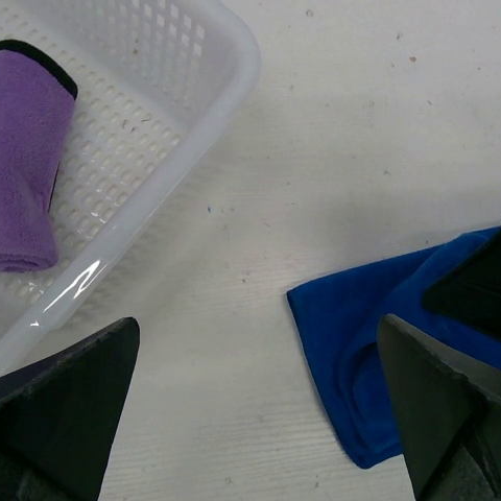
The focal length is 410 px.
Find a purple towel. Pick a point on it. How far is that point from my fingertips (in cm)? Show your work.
Where the fingertips would meet: at (258, 321), depth ~ 14.8 cm
Purple towel: at (10, 96), depth ~ 24.9 cm
Ahead = object depth - fingertip depth = 24.9 - 14.8 = 10.1 cm
Right of the fingertips ~ -15.9 cm
Down from the fingertips ~ -12.2 cm
Distance = sqrt(ahead**2 + right**2 + down**2) = sqrt(10.1**2 + (-15.9)**2 + (-12.2)**2) = 22.4 cm
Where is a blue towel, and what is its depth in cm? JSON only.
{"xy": [338, 308], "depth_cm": 31.2}
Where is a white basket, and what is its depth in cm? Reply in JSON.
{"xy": [162, 70], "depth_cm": 29.8}
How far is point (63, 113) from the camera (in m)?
0.278
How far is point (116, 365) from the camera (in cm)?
12.5
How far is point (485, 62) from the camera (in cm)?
40.3
